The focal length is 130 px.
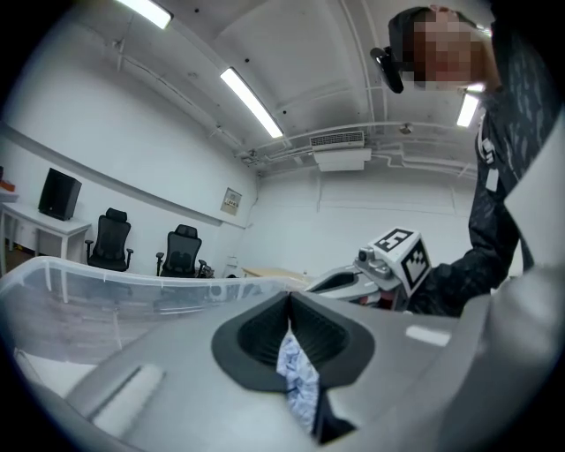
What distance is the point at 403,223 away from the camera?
179.3 cm

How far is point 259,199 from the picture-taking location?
11.008ft

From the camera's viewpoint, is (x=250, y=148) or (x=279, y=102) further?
(x=250, y=148)

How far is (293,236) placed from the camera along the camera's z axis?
8.679ft

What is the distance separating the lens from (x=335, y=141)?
5.856 ft

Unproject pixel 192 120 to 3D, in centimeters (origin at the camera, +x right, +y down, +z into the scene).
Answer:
(-173.1, -195.0, 177.9)

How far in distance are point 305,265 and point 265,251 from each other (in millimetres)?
938

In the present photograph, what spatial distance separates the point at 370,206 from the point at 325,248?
1.110m

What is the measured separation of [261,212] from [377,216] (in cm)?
245.9

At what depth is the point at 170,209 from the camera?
185.8cm

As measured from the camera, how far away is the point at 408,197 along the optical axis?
5.996ft

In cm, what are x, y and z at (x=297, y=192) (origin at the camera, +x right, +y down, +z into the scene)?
(25.3, -72.4, 288.3)

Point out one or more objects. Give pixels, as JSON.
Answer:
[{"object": "checked cloth", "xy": [296, 375]}]

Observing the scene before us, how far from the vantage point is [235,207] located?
9.679 ft

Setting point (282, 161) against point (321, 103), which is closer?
point (321, 103)

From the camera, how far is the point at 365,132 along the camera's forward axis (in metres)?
1.732

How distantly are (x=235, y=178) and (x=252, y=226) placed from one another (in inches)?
47.30
